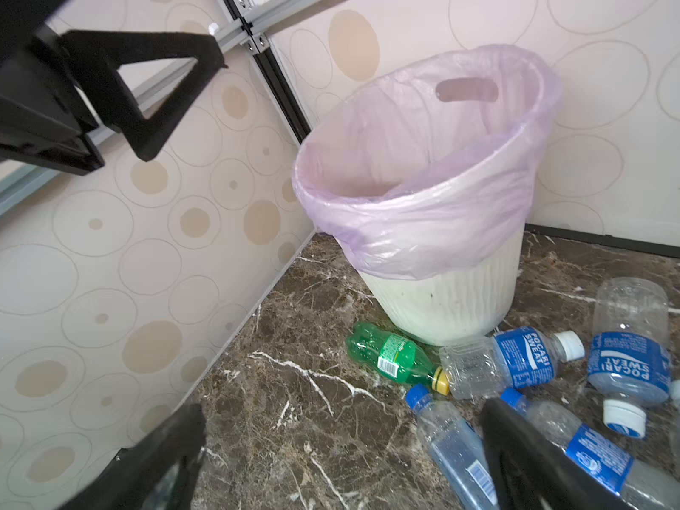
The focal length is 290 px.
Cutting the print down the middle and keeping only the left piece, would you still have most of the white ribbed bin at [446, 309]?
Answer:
no
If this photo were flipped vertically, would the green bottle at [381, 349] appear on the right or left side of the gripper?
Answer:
right
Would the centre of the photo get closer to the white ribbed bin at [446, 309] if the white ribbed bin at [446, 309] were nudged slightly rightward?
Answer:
no
